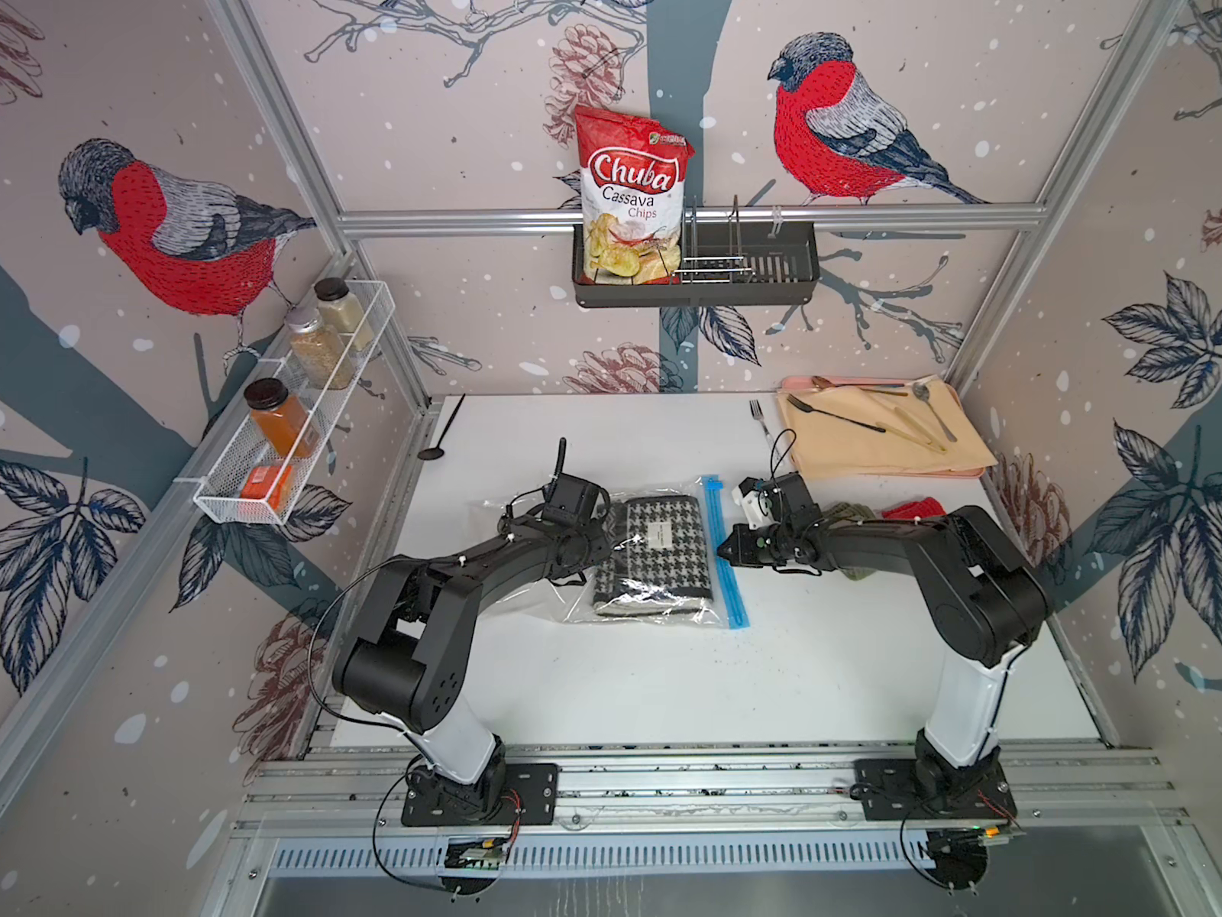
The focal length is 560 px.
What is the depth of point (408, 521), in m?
1.041
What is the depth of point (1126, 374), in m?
0.806
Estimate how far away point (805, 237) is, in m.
0.953
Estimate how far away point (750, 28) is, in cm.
78.4
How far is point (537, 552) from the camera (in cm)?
64.6
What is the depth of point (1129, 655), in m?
0.816
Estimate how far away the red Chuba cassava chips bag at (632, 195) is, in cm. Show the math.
Endpoints: (582, 195), (683, 195)
Actual span ~ 15.1 cm
Span in pixels = 683 - 582 = 101 px
Distance from the camera = focal length * actual span / span in pixels = 560 * 15.1 / 101 = 83.7 cm
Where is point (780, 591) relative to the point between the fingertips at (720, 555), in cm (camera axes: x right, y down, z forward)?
9.3, 4.9, -5.5
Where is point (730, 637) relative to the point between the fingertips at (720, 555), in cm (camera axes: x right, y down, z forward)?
0.4, 11.1, -10.1
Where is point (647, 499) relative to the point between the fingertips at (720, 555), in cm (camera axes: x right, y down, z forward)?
-13.1, -9.5, 3.6
